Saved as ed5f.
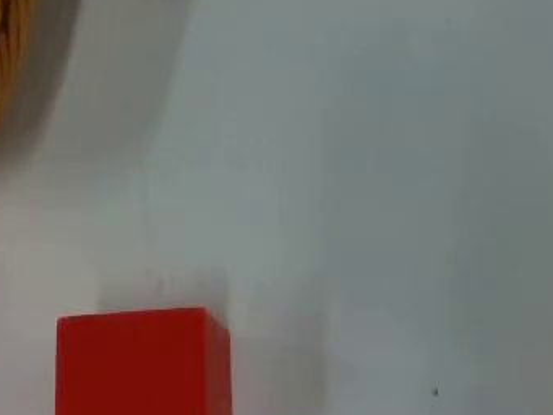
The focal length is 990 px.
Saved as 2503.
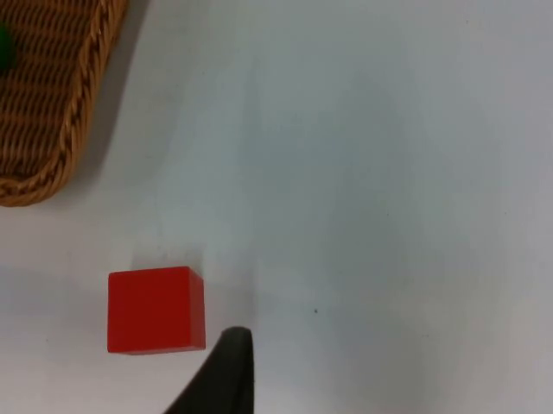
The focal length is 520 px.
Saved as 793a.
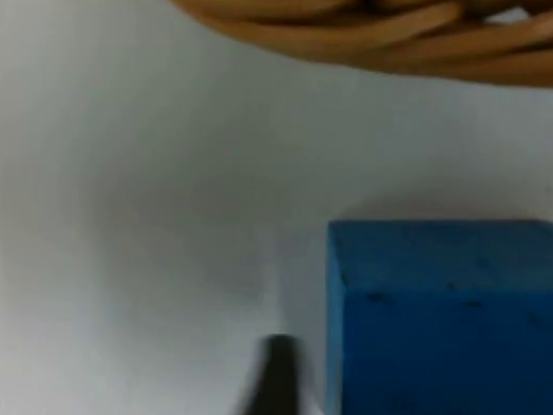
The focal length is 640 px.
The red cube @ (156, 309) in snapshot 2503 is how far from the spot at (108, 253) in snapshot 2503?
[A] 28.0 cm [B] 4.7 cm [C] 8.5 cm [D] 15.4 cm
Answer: C
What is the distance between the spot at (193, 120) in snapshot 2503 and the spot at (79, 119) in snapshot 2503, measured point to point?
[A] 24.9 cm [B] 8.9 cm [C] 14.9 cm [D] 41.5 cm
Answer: B
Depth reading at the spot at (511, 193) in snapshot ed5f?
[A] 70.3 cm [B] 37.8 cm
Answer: B
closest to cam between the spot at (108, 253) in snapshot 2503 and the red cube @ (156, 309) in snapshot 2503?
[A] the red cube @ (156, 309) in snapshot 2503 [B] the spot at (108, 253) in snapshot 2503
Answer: A
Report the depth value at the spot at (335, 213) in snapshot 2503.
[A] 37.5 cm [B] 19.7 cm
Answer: A
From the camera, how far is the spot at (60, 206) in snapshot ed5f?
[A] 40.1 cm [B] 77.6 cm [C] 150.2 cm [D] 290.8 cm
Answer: A
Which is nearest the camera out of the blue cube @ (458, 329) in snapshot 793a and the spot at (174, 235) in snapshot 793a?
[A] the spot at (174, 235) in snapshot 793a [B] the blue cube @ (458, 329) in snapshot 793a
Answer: B
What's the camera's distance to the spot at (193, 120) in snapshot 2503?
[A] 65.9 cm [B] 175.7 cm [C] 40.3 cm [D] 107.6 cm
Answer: C
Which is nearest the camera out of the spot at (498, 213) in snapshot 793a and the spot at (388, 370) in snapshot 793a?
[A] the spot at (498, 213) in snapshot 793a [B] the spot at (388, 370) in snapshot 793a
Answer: B
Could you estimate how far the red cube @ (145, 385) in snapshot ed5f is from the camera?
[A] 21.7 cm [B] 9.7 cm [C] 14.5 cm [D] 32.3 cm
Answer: D
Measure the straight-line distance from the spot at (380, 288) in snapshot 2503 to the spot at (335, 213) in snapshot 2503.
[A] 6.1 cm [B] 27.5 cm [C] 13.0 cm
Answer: A
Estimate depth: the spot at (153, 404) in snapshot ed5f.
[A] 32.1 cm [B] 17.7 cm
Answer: A
